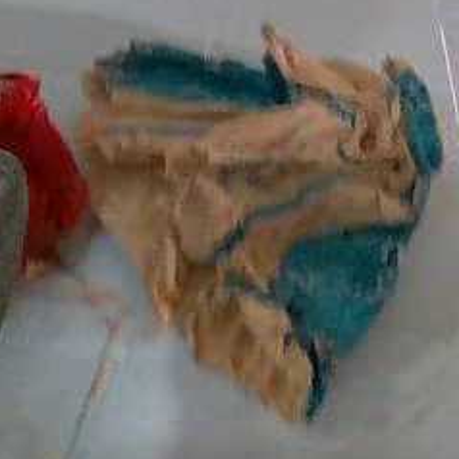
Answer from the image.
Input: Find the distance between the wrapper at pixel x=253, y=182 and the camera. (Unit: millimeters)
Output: 207 mm
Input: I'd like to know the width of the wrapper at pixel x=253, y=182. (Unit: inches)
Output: 3.8 in
